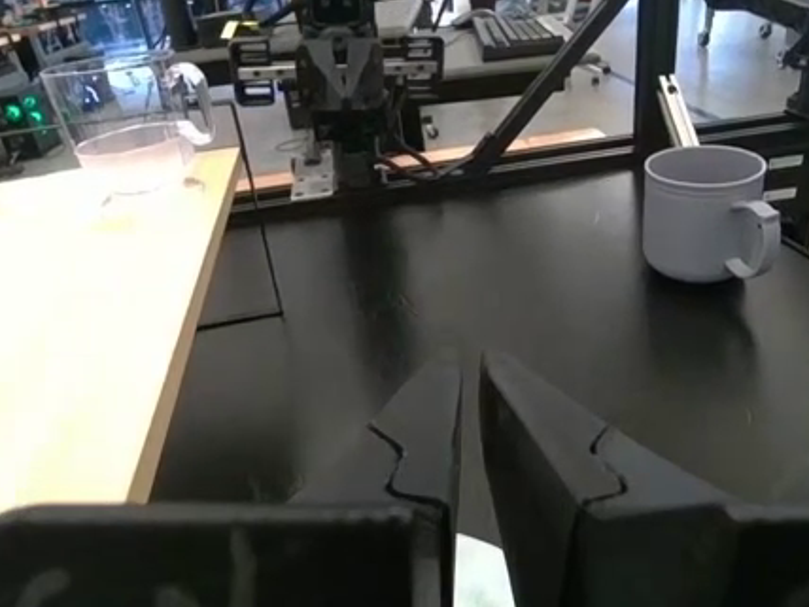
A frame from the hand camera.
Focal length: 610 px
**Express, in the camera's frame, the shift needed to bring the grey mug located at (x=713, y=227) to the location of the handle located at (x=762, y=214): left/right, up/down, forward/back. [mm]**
right 19 mm, up 7 mm, back 32 mm

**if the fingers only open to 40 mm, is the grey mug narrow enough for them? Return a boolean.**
false

